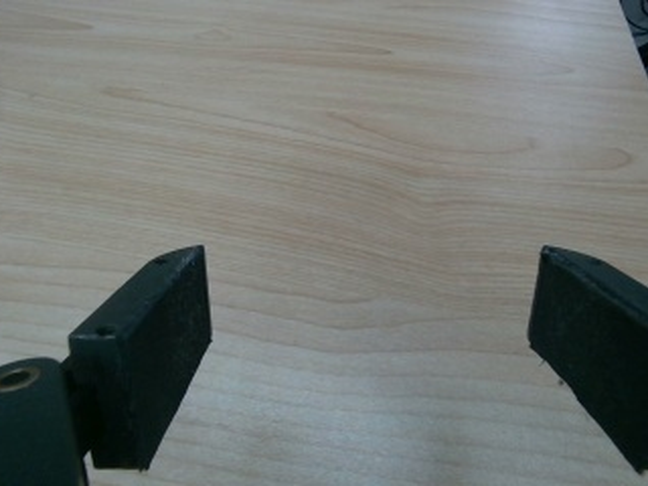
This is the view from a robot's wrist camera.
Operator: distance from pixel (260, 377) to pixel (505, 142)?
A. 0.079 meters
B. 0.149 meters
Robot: B. 0.149 meters
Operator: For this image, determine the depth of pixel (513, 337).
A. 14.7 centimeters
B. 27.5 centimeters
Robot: A. 14.7 centimeters
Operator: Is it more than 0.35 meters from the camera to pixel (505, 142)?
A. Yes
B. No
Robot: B. No
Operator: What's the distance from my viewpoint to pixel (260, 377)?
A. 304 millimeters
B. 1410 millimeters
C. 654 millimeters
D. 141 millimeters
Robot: D. 141 millimeters
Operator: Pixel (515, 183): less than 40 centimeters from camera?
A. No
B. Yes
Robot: B. Yes
